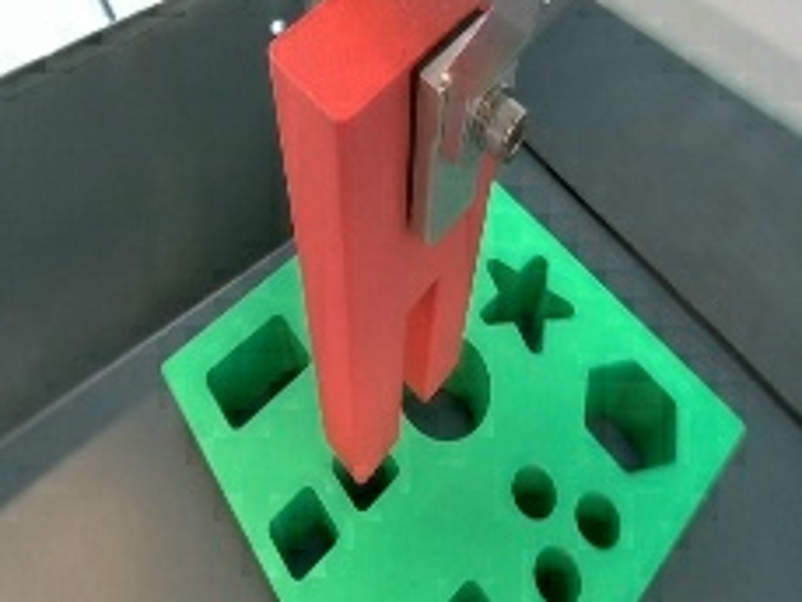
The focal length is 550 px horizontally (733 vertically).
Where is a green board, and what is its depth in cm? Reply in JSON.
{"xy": [520, 453], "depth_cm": 28.4}
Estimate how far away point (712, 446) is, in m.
0.285
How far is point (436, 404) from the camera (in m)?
0.352
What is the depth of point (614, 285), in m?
0.397
